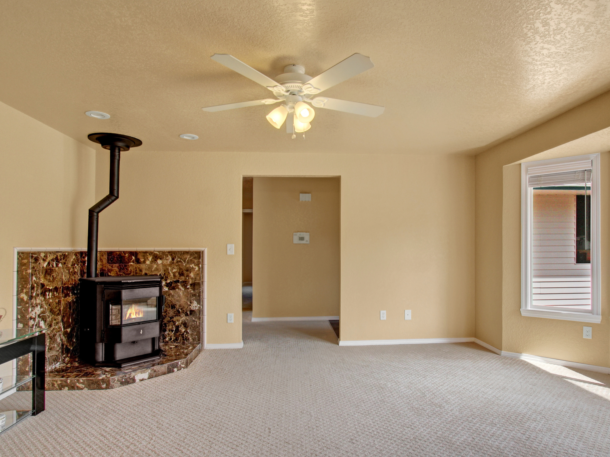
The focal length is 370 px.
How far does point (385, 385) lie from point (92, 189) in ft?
13.1

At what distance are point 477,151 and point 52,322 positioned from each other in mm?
5048

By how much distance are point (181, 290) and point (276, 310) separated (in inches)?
86.8

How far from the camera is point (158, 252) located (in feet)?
14.3

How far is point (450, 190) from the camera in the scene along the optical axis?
4776 mm

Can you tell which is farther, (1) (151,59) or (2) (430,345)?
(2) (430,345)

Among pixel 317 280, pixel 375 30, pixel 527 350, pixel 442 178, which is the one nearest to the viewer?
pixel 375 30

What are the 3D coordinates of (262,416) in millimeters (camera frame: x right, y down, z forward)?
(-311, 1374, 2631)

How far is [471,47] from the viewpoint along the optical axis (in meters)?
2.18

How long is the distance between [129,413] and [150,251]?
2.04 meters

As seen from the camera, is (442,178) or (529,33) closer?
(529,33)

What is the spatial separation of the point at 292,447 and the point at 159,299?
2302 millimetres

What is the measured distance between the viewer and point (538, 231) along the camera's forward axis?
4.00 meters

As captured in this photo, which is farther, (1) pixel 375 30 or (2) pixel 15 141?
(2) pixel 15 141

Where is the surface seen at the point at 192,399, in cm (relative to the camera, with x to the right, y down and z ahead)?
(-91, 139, 294)

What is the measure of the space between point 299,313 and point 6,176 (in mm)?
4396

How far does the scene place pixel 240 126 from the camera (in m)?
3.62

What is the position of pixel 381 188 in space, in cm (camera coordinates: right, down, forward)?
(99, -51, 474)

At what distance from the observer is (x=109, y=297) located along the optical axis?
3.55 metres

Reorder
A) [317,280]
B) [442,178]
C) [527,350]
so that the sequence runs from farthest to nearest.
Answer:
[317,280] → [442,178] → [527,350]

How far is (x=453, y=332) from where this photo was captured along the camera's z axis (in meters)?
4.71

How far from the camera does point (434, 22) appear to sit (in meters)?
1.94

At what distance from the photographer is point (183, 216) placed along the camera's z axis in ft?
15.0
